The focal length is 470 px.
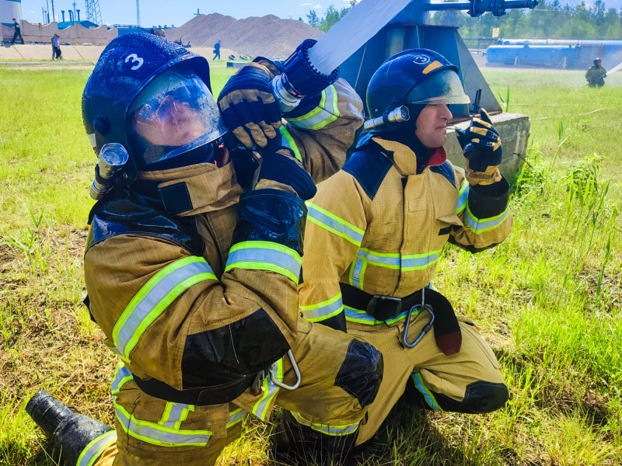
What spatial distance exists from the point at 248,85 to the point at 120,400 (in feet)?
4.06

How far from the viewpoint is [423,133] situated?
7.99ft

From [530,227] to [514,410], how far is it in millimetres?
2719

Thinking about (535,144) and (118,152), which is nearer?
(118,152)

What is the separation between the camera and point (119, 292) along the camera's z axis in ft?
4.28

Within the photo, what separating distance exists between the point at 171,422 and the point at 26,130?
30.3 feet

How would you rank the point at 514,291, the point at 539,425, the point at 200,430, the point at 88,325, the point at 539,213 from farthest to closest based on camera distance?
the point at 539,213
the point at 514,291
the point at 88,325
the point at 539,425
the point at 200,430

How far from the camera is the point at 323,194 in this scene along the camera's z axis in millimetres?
2318

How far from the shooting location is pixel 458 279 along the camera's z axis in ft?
12.6

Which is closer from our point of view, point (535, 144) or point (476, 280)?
point (476, 280)

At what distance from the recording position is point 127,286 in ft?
4.24

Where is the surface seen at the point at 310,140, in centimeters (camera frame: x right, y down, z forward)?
(0, -42, 210)

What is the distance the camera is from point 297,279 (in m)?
1.40

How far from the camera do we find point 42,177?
6.20 m

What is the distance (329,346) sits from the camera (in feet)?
6.24

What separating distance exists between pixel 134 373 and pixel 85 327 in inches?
67.3

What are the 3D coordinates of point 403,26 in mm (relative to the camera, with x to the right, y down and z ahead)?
(936, -2086, 4695)

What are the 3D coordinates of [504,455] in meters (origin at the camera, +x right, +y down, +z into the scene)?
(0.95, 1.09, 2.28)

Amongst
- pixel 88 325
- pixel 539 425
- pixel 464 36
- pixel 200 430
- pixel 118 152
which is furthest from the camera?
pixel 464 36

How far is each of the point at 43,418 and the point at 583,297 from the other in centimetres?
354

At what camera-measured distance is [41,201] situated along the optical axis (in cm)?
516

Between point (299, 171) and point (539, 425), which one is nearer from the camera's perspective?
point (299, 171)

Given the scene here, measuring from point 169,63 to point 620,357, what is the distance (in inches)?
112
